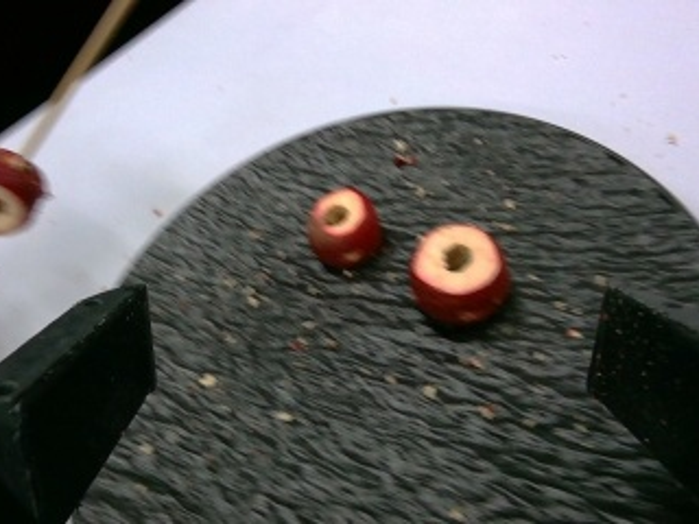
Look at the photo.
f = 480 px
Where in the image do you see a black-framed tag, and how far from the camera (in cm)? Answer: I'd need a view that shows the black-framed tag, and this one doesn't.
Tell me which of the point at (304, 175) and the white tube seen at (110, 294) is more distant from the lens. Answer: I can't see the white tube here.
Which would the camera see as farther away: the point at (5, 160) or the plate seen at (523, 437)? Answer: The point at (5, 160).
